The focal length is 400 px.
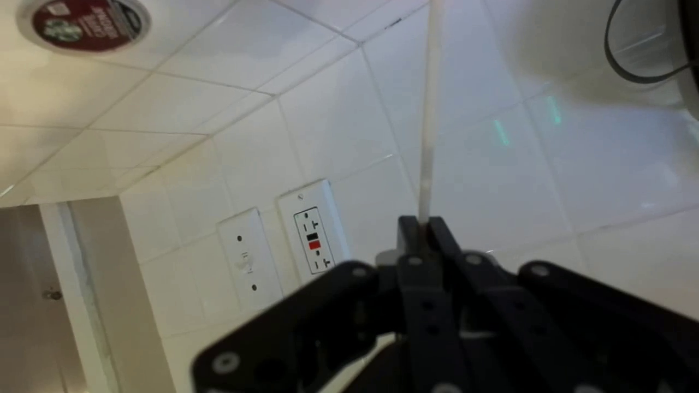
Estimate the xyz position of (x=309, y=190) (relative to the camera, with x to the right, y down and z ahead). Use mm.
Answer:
(-43, -7, 422)

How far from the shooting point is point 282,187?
44.8cm

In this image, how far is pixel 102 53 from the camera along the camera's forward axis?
19.7 centimetres

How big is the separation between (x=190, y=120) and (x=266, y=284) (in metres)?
0.20

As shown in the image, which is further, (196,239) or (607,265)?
(196,239)

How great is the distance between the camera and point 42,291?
275.1 cm

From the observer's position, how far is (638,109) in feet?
0.92

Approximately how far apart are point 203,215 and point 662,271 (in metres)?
0.47

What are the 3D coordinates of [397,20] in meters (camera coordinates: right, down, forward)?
(0.043, -0.161, 0.363)

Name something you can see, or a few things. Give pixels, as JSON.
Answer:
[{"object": "stirrer", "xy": [431, 109]}]

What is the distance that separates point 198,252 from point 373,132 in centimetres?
29.5

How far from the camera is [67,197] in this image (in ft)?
1.80

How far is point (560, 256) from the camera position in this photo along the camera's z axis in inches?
12.28

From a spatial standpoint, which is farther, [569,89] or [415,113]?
[415,113]

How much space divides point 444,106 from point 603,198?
0.468ft

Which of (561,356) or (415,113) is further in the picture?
(415,113)

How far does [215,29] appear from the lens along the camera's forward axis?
290mm

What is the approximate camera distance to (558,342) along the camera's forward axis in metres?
0.08
